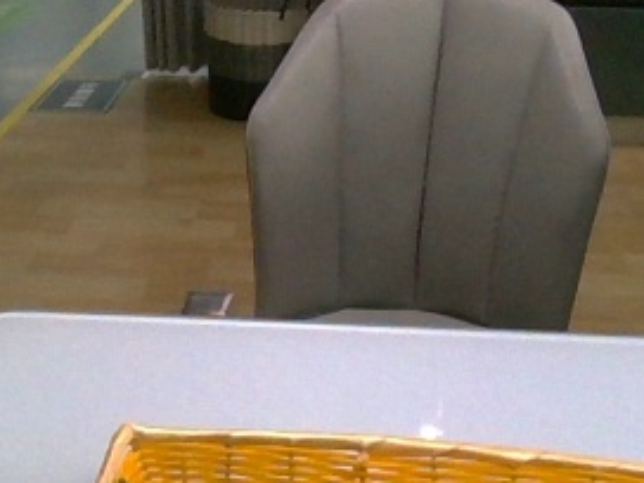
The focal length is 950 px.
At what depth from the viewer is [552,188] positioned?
102.5cm

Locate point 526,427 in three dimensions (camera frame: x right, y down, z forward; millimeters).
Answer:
(150, 137, 687)

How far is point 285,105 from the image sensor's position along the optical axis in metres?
1.032

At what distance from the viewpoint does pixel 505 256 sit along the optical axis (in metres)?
1.069

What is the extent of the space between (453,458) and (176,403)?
0.851 feet

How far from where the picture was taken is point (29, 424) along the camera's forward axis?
0.682 m

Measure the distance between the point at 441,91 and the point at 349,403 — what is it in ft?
1.512

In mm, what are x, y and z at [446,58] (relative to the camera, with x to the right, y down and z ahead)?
(134, -195, 1055)

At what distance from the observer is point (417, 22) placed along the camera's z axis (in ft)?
3.455

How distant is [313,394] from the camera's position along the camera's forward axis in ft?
2.381

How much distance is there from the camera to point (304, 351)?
2.581ft

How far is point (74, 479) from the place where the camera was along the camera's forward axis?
0.623 meters

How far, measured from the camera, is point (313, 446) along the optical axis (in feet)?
1.742

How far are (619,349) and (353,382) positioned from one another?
24.1 centimetres

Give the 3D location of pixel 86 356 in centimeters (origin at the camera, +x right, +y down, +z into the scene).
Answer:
(-19.4, 9.5, 76.9)
